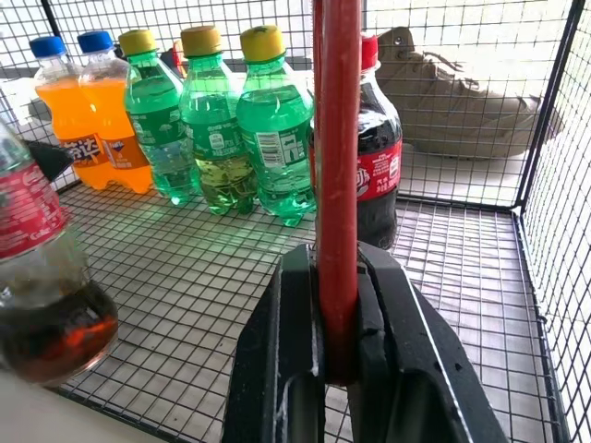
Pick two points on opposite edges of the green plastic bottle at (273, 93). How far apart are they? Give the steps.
True span: about 14.6 cm
Opposite edges: (272, 25), (277, 215)
Apparent span = sqrt((277 - 272)^2 + (215 - 25)^2) = 190 px
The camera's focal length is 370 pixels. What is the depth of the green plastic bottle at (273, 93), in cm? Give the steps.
Distance from the camera = focal length * true span / apparent span = 370 * 14.6 / 190 = 28.4 cm
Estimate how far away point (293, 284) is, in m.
0.073
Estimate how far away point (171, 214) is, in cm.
36.4
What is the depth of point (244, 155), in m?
0.316
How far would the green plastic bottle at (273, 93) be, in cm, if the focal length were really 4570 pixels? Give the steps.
Distance from the camera = focal length * true span / apparent span = 4570 * 14.6 / 190 = 351.2 cm
